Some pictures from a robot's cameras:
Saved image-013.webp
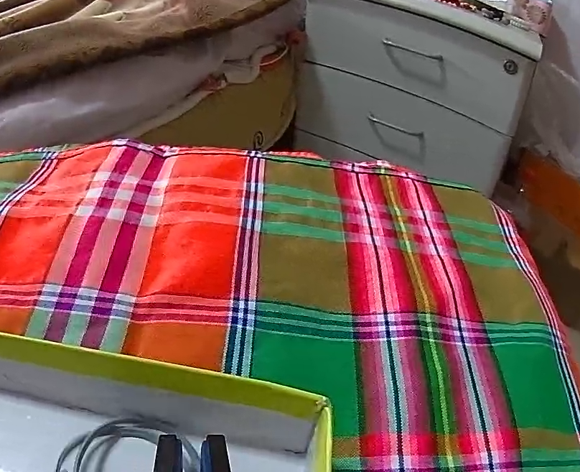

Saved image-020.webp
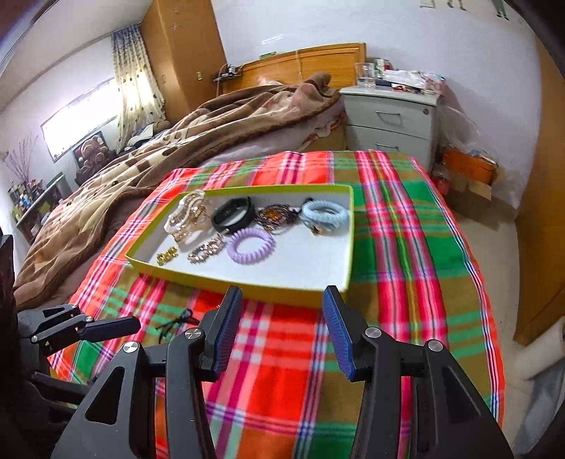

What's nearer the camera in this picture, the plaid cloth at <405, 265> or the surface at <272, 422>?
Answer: the surface at <272, 422>
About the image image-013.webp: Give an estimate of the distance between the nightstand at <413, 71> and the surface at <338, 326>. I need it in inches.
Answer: about 24.2 inches
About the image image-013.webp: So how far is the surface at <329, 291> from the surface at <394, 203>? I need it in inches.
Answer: about 3.6 inches
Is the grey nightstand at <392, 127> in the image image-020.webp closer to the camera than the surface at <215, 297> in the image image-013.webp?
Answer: nope
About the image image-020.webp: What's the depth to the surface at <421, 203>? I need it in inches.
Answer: about 9.7 inches
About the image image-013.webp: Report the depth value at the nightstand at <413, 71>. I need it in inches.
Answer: about 26.6 inches
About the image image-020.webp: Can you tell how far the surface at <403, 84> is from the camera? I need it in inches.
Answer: about 25.4 inches
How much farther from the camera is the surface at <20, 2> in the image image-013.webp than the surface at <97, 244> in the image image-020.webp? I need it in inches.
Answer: 18.5 inches
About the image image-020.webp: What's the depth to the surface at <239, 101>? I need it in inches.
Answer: about 47.2 inches
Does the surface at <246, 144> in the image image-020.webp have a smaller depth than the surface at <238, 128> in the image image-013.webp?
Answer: yep
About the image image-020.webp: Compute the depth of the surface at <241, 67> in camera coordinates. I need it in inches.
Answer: about 57.3 inches
